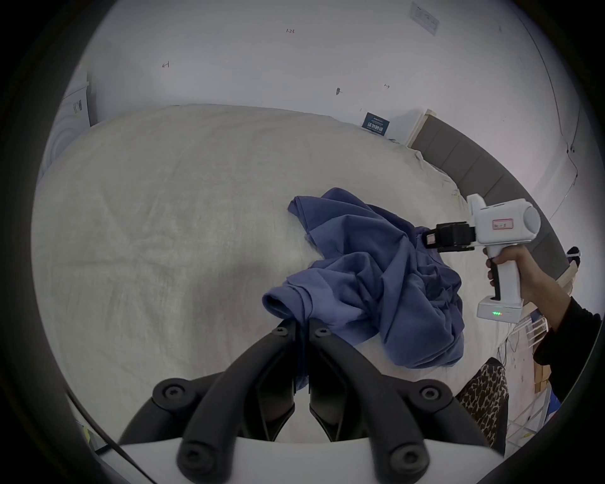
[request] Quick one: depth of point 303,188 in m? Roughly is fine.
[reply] Around 0.32 m
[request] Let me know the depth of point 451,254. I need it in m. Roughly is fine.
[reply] Around 0.35 m
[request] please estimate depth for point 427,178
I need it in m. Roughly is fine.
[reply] Around 0.61 m
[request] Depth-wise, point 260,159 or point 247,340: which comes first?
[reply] Point 247,340
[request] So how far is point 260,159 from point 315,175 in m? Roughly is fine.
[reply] Around 0.12 m
